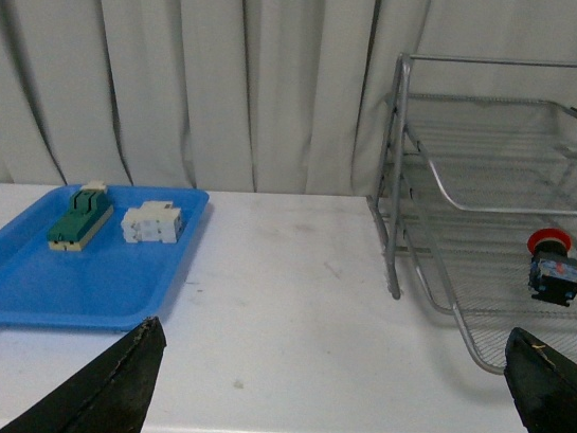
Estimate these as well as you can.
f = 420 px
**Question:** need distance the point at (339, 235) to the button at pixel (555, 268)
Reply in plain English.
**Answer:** Roughly 31.5 centimetres in a straight line.

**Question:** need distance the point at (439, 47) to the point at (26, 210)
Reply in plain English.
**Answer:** Roughly 65.0 centimetres in a straight line.

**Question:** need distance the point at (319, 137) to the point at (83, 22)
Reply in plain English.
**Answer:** Roughly 37.9 centimetres in a straight line.

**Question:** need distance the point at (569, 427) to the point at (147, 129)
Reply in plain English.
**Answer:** Roughly 69.2 centimetres in a straight line.

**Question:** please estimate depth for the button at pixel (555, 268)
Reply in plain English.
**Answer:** 37.1 centimetres from the camera.

